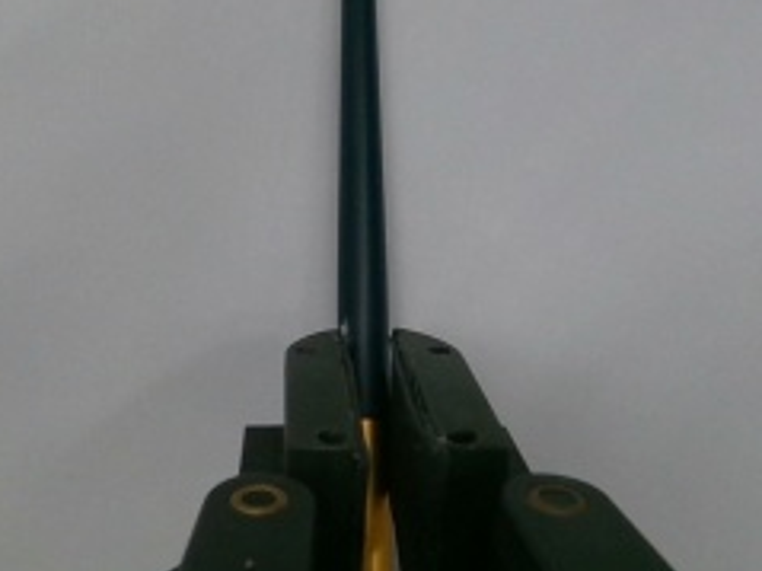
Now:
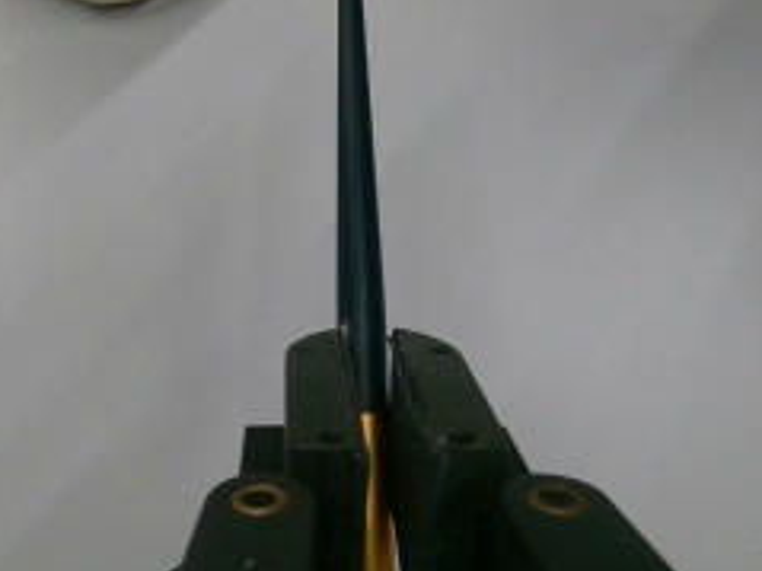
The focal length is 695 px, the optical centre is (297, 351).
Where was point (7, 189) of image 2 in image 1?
out of view
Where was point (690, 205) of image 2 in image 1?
out of view
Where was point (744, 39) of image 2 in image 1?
out of view
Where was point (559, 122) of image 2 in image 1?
out of view
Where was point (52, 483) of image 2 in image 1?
[228, 288]
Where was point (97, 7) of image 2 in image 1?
out of view
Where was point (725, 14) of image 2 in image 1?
out of view
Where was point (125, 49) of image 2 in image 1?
out of view
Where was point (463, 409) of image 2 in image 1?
on the gripper
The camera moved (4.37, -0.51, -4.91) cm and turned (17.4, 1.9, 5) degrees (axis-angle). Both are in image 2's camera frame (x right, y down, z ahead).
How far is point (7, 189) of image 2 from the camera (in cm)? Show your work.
Same point in image 1: out of view, so can't triangulate
Estimated depth ≈ 21.1 cm
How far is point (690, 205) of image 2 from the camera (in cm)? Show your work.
Same point in image 1: out of view, so can't triangulate
Estimated depth ≈ 18.9 cm
